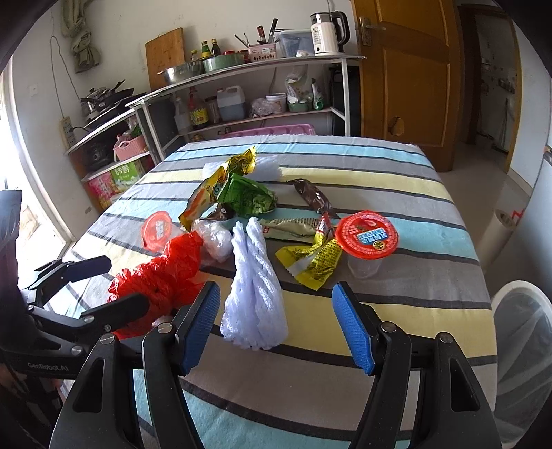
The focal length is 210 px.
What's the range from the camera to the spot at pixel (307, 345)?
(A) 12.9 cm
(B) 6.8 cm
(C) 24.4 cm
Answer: A
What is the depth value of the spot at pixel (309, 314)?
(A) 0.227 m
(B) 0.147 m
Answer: B
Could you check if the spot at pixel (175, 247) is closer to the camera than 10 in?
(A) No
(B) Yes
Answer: B
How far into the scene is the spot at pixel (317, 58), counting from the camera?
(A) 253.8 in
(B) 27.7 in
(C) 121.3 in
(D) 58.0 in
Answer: B
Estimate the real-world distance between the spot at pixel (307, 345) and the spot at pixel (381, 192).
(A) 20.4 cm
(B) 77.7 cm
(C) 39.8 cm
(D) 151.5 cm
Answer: A
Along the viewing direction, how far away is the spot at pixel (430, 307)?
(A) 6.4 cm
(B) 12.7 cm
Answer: B
